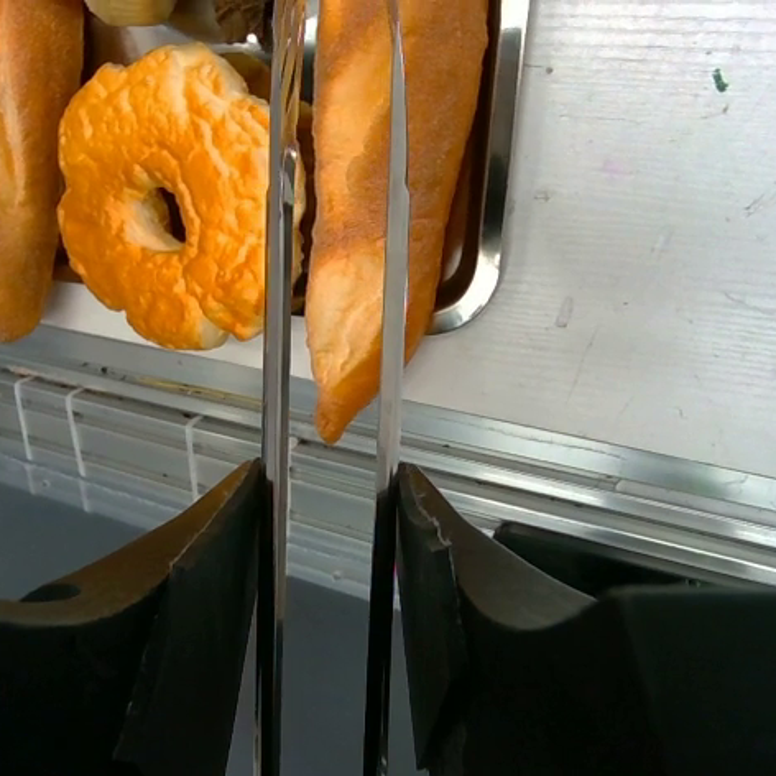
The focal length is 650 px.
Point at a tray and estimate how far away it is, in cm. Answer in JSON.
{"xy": [472, 267], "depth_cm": 28.8}
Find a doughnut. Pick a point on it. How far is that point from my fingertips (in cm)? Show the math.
Where the fingertips would meet: pixel (329, 475), depth ~ 14.9 cm
Doughnut: pixel (171, 122), depth ~ 28.4 cm
Ahead = object depth - fingertip depth = 28.4 - 14.9 = 13.5 cm
Right of the fingertips ~ -7.6 cm
Down from the fingertips ~ -14.2 cm
Total distance = sqrt(ahead**2 + right**2 + down**2) = sqrt(13.5**2 + (-7.6)**2 + (-14.2)**2) = 21.0 cm
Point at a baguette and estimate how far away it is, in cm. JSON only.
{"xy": [15, 50], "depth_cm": 29.8}
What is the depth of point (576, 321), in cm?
28.7
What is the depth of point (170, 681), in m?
0.074
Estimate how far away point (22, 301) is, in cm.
36.4
